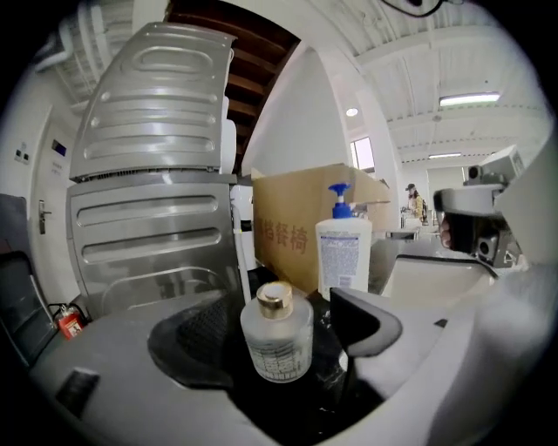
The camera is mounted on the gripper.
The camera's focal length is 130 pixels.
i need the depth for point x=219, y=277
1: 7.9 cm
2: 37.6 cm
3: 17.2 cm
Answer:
2
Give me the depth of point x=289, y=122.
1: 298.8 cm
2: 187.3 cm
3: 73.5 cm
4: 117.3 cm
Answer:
4
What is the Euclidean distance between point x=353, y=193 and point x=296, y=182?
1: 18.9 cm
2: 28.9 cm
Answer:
1
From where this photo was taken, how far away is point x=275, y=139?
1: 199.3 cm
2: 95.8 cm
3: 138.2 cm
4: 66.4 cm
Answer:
3
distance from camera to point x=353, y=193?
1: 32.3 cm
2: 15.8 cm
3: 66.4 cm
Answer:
1
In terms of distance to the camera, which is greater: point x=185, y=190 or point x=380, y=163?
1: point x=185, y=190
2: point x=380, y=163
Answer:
2
